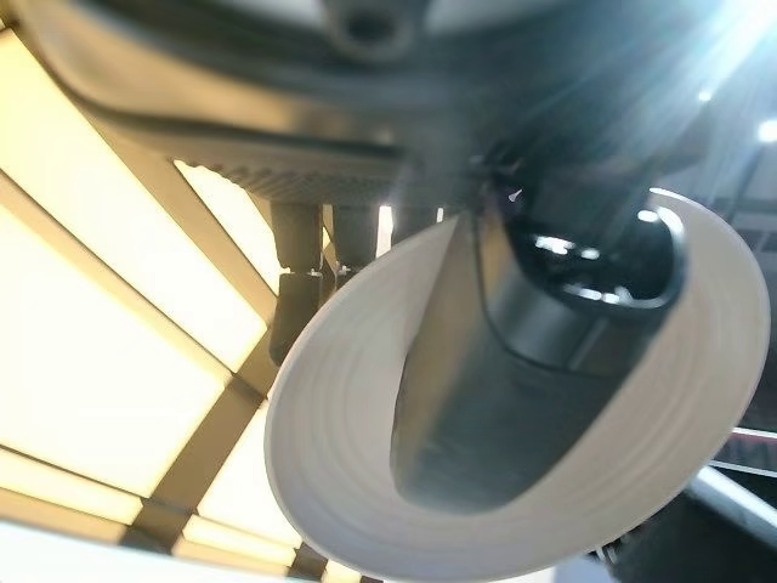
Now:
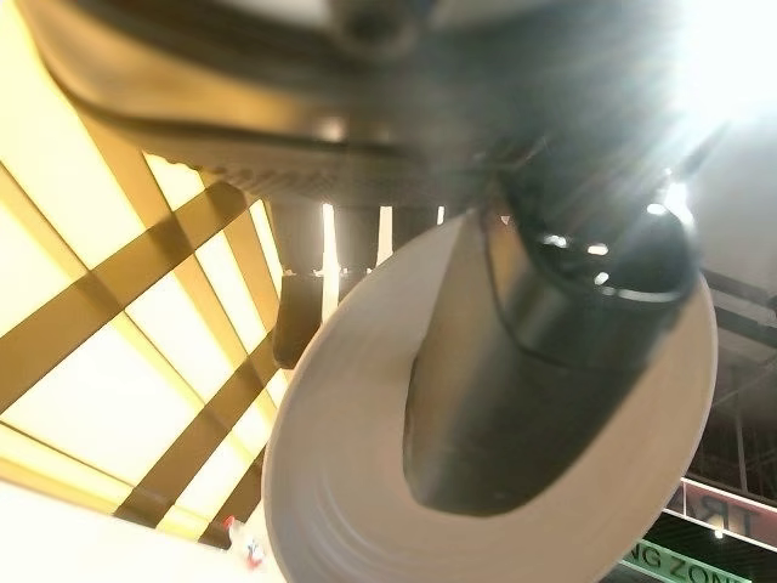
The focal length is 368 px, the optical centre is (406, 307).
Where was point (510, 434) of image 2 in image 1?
on the gripper
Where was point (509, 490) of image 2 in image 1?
on the gripper
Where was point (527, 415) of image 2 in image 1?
on the gripper
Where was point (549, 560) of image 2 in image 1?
out of view
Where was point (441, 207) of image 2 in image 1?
on the gripper
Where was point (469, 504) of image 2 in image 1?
on the gripper
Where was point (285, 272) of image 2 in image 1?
on the gripper
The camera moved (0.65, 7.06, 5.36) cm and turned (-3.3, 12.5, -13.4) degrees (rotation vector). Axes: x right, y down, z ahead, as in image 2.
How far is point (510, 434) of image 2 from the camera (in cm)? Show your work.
In image 1: it moves with the camera, so can't triangulate
Depth ≈ 7.9 cm
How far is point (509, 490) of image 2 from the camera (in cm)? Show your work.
In image 1: it moves with the camera, so can't triangulate
Depth ≈ 9.2 cm
